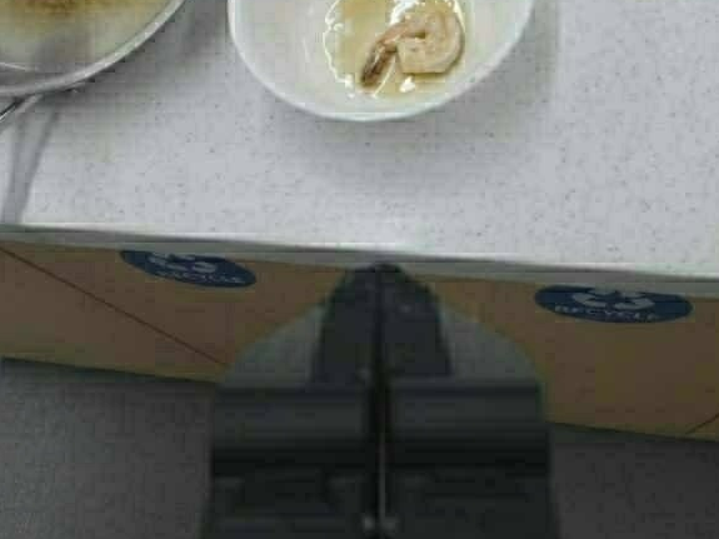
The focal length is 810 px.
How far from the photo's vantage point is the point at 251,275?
1.809 ft

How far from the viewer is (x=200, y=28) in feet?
1.456

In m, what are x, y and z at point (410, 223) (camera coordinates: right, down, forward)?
(0.025, -0.023, 0.394)

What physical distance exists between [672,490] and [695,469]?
0.045 meters

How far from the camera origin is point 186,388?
4.285 ft

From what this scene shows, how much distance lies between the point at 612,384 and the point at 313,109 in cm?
51.6

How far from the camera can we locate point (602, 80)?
386 millimetres

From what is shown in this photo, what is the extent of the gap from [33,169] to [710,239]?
0.353 metres

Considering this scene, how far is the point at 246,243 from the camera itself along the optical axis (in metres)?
0.413

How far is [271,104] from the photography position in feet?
1.389

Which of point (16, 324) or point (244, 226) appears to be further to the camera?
point (16, 324)

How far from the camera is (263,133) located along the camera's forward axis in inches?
16.55

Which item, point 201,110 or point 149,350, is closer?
point 201,110

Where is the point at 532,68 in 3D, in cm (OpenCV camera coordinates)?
(8.6, -10.1, 39.6)

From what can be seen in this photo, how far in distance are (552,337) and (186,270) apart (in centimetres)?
27.3

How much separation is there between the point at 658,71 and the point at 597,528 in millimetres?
900

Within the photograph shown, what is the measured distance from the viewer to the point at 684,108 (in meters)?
0.375

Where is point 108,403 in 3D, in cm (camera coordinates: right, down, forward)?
(-40.5, 21.6, 132.8)

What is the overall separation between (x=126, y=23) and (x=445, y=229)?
0.673ft

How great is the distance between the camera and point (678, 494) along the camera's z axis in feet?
3.648
